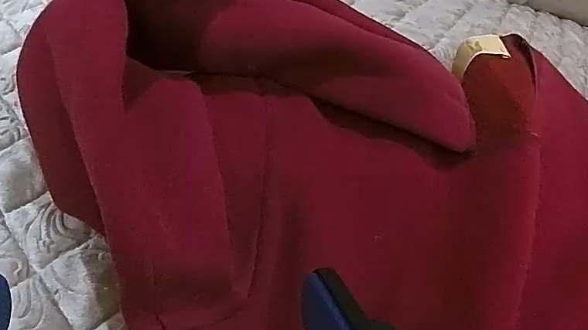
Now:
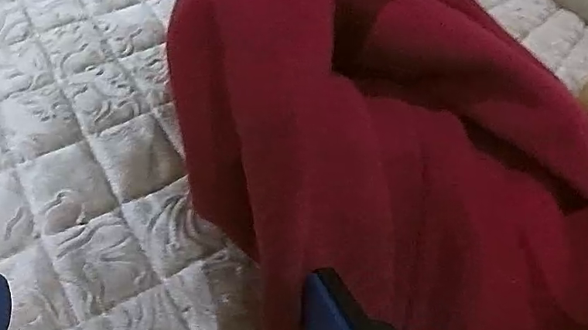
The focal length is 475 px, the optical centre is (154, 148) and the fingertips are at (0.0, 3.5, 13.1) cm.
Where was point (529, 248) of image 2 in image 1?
[397, 207]
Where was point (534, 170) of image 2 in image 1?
[397, 134]
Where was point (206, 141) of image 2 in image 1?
[58, 152]
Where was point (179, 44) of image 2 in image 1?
[26, 71]
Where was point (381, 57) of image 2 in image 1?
[222, 58]
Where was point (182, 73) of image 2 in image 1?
[30, 96]
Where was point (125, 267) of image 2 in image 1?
[6, 263]
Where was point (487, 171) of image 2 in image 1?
[344, 142]
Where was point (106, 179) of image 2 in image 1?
out of view
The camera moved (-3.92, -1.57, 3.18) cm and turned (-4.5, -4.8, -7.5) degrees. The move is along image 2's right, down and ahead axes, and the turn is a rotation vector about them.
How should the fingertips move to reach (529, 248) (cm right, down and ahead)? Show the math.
Match in image 1: (397, 207)
Lens distortion: too large to triangulate
Depth ~ 14.5 cm
Right of the camera ~ 15.2 cm
Down from the camera ~ 4.0 cm
Offset = (right, down, depth) - fingertips = (15.2, 4.0, 14.5) - (0.0, 3.5, 13.1) = (15.2, 0.5, 1.4) cm
Between the fingers? no
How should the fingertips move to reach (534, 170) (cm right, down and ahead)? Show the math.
Match in image 1: (397, 134)
Lens distortion: too large to triangulate
Depth ~ 16.7 cm
Right of the camera ~ 17.4 cm
Down from the camera ~ 1.0 cm
Offset = (right, down, depth) - fingertips = (17.4, 1.0, 16.7) - (0.0, 3.5, 13.1) = (17.4, -2.5, 3.6) cm
Between the fingers? no
